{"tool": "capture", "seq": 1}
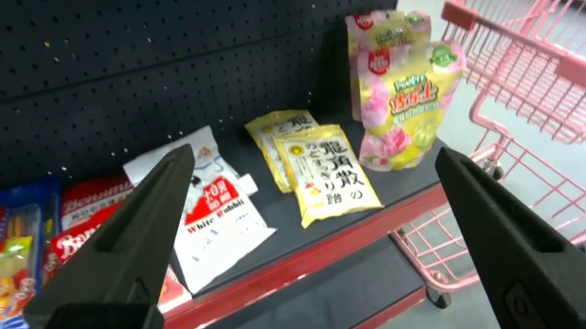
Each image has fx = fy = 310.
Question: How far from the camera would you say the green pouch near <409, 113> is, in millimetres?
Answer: 502 millimeters

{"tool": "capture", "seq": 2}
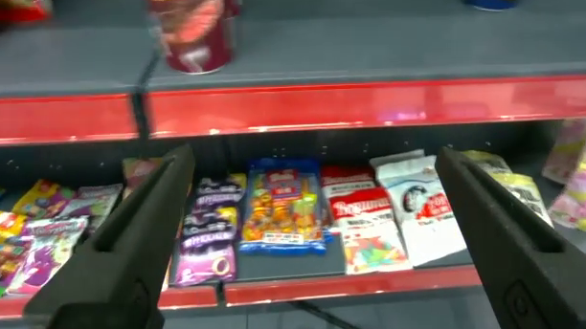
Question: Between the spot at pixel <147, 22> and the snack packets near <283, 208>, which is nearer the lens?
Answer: The spot at pixel <147, 22>

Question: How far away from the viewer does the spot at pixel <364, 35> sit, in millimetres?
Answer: 356 millimeters

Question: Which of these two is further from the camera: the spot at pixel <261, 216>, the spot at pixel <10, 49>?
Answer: The spot at pixel <261, 216>

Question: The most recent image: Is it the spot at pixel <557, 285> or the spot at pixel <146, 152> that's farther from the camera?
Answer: The spot at pixel <146, 152>

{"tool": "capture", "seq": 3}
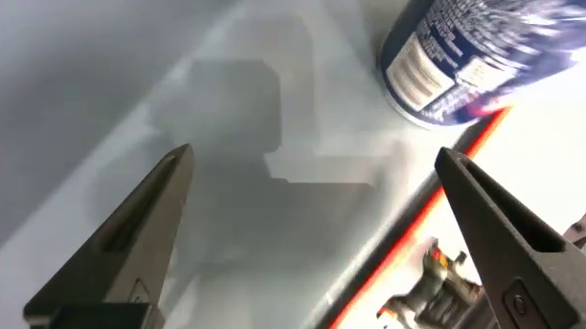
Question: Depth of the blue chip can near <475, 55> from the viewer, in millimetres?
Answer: 101 millimeters

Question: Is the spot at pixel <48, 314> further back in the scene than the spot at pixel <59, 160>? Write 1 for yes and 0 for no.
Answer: 0

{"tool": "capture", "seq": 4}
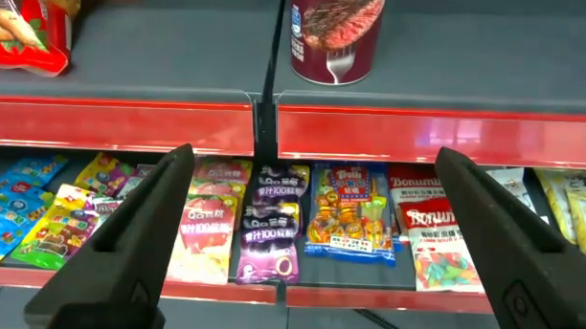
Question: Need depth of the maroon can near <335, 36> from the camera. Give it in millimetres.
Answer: 213 millimeters

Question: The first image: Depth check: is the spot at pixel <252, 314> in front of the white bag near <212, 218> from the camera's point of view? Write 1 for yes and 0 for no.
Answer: 0

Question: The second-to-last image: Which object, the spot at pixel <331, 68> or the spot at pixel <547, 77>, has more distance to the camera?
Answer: The spot at pixel <331, 68>

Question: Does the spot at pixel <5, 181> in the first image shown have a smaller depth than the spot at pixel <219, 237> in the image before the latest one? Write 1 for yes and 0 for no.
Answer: 0

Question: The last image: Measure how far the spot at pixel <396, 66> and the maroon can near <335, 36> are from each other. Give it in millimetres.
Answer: 71 millimeters

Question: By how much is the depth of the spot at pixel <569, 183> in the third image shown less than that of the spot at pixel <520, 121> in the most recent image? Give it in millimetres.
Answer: 54 millimeters

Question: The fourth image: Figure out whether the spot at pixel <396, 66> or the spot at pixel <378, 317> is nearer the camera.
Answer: The spot at pixel <396, 66>

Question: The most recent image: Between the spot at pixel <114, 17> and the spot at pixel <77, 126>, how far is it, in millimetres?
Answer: 134 millimeters

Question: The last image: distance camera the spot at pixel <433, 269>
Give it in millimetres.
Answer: 557 millimeters

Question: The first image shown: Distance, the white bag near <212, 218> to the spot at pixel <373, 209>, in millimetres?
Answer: 246 millimeters

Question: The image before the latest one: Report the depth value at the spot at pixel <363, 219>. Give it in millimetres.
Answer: 160 millimeters

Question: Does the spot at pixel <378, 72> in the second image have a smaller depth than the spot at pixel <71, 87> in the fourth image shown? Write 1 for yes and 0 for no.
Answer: 0

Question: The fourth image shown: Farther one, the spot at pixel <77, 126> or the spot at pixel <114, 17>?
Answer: The spot at pixel <114, 17>

